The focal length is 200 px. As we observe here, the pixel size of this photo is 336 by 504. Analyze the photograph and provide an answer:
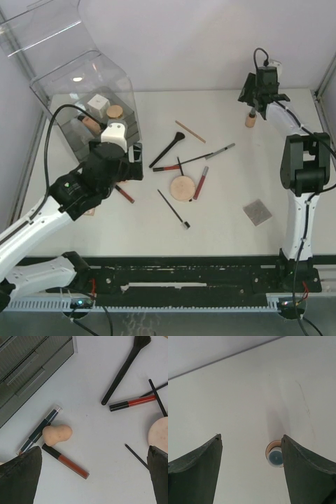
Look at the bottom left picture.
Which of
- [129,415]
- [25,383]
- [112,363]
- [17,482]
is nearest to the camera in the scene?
[17,482]

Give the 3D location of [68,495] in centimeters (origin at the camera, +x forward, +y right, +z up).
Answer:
(36.0, -3.0, -14.0)

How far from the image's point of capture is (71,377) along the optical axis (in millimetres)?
420

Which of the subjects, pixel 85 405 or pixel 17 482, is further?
pixel 85 405

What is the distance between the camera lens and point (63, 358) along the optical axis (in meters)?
0.41

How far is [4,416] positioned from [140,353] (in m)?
0.32

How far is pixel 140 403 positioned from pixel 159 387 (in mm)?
58

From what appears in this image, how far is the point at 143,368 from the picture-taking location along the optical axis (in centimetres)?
42.1

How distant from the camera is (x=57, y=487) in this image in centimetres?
36.4

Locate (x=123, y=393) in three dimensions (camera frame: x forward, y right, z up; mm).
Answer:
(408, 84, 57)

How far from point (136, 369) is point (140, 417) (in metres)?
0.11

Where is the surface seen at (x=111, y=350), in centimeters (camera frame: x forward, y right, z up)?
(43.4, 6.2, 15.3)

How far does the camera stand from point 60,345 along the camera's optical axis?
36.8 centimetres

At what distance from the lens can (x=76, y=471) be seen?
0.36 metres

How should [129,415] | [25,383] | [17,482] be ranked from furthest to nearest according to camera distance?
[129,415] > [25,383] > [17,482]

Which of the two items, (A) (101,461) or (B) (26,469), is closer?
(B) (26,469)

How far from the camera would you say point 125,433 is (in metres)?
0.39

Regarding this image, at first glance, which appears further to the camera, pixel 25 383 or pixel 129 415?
pixel 129 415

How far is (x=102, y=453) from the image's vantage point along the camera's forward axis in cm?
37.7

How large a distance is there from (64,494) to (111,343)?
13.18 inches

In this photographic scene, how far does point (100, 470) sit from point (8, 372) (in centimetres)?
23.2

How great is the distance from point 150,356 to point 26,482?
40.2 centimetres

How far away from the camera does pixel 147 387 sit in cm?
40.9
